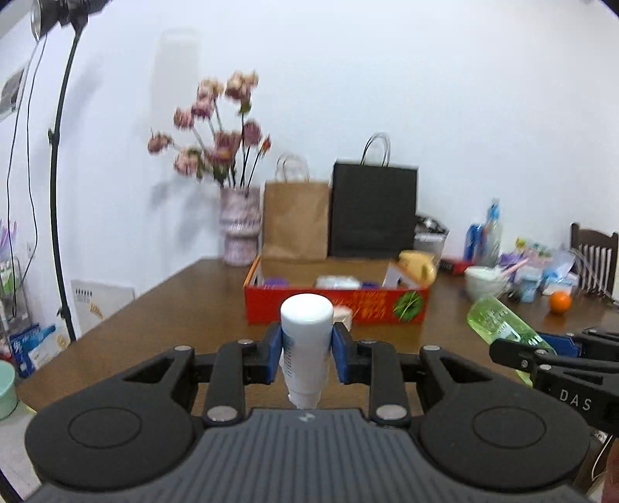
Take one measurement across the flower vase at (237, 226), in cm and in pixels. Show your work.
Physical size ≈ 12.0 cm
Edge pixels: (221, 226), (260, 226)
Size in the image = 260 - 221 = 39 px
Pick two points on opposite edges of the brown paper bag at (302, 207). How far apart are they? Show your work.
Physical size ≈ 20.3 cm
Edge pixels: (263, 206), (328, 208)
Size in the image = sqrt((328 - 263)^2 + (208 - 206)^2) = 65 px
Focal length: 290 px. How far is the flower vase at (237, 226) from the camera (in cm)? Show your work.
Distance from the camera = focal length * physical size / size in the image = 290 * 12.0 / 39 = 89.2 cm
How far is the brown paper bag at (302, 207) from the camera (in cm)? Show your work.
Distance from the camera = focal length * physical size / size in the image = 290 * 20.3 / 65 = 90.6 cm
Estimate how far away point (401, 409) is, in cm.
6.1
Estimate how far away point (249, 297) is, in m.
0.462
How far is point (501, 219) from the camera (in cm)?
89.2
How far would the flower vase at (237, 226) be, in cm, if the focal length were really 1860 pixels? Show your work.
Distance from the camera = focal length * physical size / size in the image = 1860 * 12.0 / 39 = 572.3 cm
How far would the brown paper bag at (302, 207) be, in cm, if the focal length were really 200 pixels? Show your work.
Distance from the camera = focal length * physical size / size in the image = 200 * 20.3 / 65 = 62.5 cm
